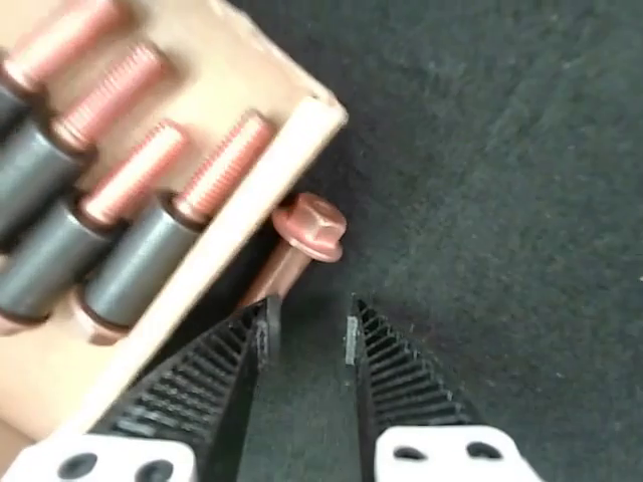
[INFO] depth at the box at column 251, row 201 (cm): 10
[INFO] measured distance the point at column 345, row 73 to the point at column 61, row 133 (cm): 7
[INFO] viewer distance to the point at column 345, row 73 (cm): 11
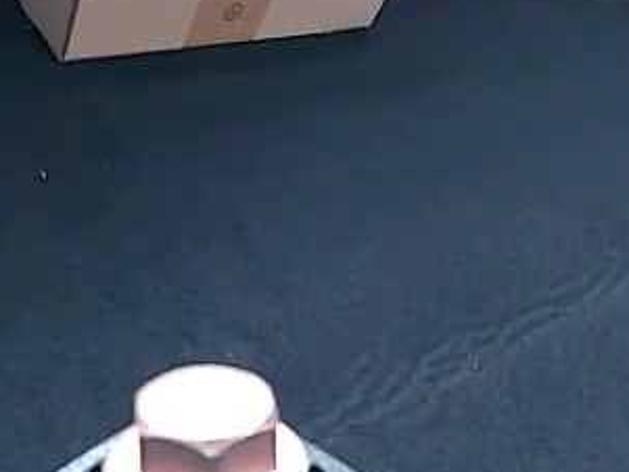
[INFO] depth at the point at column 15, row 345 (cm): 31
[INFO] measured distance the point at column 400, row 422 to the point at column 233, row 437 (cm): 25
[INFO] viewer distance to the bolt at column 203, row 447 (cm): 10
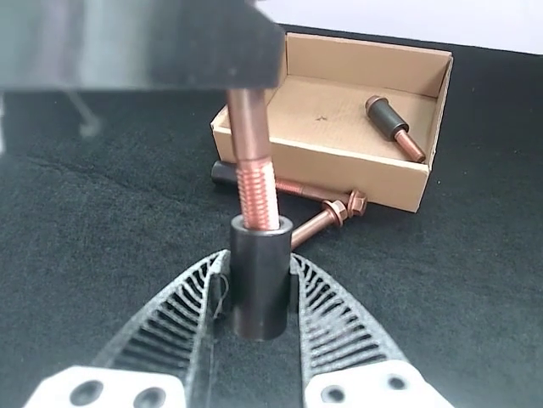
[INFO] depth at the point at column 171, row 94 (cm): 39
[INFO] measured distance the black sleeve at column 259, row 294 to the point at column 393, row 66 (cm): 30
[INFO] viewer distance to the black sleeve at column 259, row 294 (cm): 12
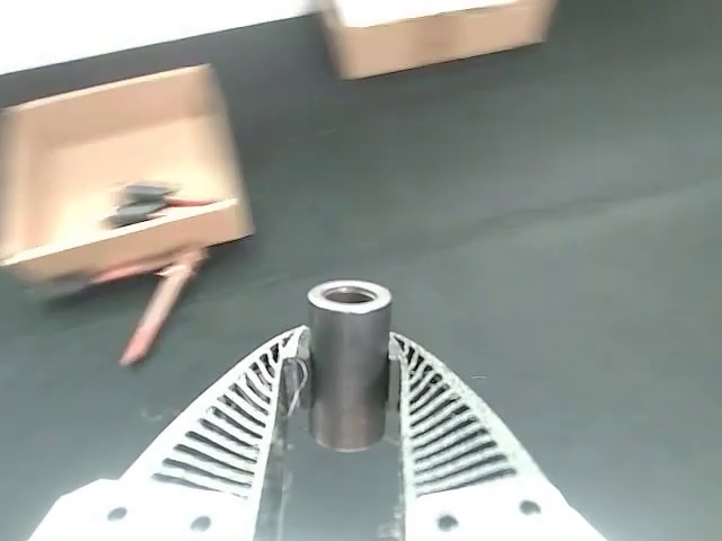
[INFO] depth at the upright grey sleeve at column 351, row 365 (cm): 12
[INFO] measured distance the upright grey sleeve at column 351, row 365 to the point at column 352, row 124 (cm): 36
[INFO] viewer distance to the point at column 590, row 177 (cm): 41
